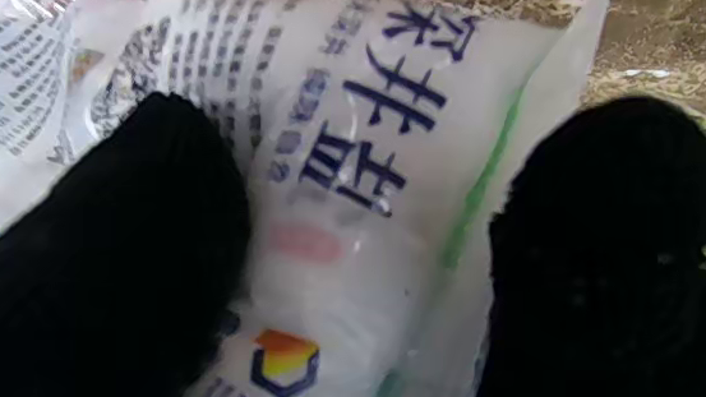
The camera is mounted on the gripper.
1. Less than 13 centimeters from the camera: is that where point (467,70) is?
yes
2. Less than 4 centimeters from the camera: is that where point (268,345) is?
no
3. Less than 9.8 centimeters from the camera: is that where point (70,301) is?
yes
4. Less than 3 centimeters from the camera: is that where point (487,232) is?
no
